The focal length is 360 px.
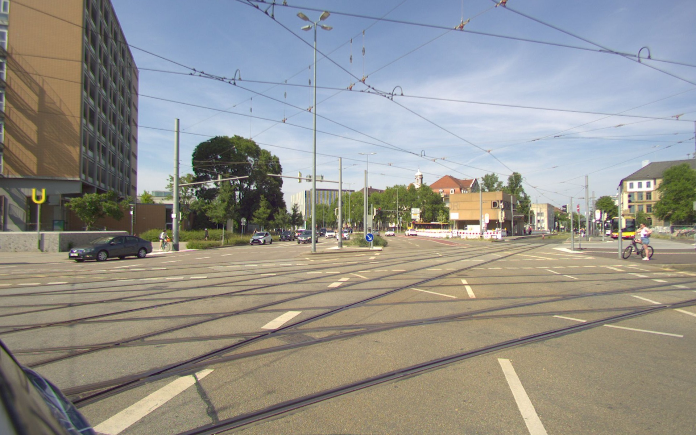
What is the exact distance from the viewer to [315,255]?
67.0 ft

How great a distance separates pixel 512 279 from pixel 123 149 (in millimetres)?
79077

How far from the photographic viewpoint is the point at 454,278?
10718 millimetres

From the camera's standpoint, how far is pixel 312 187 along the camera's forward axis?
22.4 meters

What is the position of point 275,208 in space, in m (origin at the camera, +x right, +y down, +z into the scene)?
(-13.82, -1.48, 74.36)

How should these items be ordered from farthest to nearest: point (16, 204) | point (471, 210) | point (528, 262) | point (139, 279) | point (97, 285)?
point (471, 210) → point (16, 204) → point (528, 262) → point (139, 279) → point (97, 285)

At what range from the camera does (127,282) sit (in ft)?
33.9

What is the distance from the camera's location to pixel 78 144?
45.3 metres

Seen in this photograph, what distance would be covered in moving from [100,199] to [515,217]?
63385 mm

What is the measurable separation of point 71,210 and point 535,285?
56.4 metres

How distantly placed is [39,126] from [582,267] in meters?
56.4

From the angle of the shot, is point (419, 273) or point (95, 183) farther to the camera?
point (95, 183)

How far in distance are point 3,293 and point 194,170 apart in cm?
6612

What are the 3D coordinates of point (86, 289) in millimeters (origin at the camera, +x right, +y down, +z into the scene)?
(-6365, 1777, 8999)

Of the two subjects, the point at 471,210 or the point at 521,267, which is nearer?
the point at 521,267

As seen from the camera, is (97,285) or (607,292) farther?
(97,285)

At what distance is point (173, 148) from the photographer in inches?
1206

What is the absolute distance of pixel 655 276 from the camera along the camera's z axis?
10.8 m

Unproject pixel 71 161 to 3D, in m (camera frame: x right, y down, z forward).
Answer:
(-33.73, -6.58, 45.05)

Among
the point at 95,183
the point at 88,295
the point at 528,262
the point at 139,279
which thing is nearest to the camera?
the point at 88,295

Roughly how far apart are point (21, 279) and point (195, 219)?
207ft

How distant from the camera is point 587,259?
16.6m

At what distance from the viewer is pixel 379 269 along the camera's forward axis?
13.0 meters
